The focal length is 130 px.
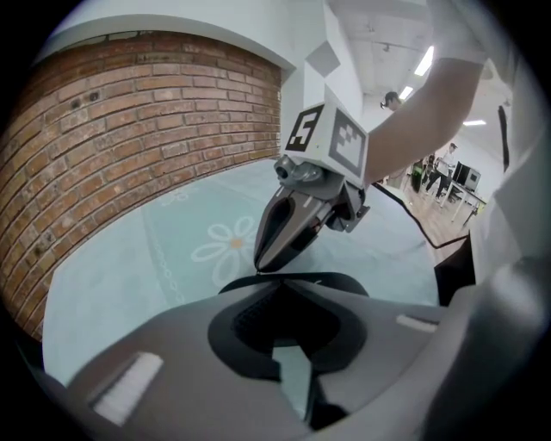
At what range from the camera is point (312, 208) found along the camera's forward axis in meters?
0.122

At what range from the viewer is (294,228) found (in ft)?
0.417

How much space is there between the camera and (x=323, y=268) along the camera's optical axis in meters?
0.184

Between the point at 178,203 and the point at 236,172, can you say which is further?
the point at 236,172

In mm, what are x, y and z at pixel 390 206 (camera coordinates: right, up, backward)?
(364, 40, -337)

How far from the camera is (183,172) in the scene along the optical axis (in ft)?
1.619

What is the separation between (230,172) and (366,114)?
5134 millimetres

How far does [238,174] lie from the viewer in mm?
551

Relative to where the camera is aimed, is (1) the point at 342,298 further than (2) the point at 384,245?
No

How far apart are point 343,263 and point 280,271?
0.104 m

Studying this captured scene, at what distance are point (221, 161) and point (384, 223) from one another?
0.740 metres

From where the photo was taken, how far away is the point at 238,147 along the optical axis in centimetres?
68.0

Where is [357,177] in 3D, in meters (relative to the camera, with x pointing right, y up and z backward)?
(0.078, 0.040, -0.111)

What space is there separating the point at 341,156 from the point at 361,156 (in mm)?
34

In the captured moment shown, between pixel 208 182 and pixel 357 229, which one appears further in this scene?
pixel 208 182

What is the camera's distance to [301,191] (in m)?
0.138

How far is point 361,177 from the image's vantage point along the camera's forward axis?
113 mm

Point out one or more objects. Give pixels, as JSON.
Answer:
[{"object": "brick wall", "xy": [129, 129]}]
